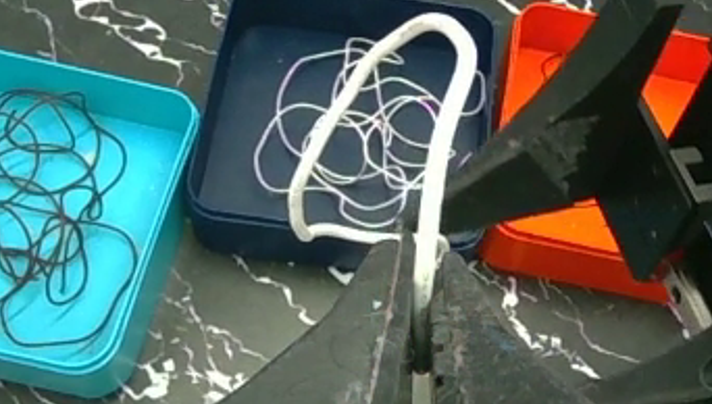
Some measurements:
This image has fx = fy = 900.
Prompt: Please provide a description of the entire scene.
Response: Three open trays, coloured teal, navy and orange, rest on a dark surface with white marble-like veins. The teal tray holds a tangled dark cable, and the navy tray holds a tangled thin white cable. In the foreground, black gripper jaws hold a thicker white cord bent into a loop.

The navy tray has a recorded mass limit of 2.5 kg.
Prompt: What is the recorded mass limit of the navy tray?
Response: The recorded mass limit of the navy tray is 2.5 kg.

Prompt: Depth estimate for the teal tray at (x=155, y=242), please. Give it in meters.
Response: 0.538 metres

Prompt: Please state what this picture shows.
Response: The picture shows a black gripper holding a looped white cord above a row of coloured trays, with tangled cables in some of them.

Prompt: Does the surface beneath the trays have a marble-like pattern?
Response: Yes, it does.

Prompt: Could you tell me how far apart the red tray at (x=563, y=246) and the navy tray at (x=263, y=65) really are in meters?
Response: 0.253 metres

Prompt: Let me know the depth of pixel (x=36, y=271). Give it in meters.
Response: 0.574 metres

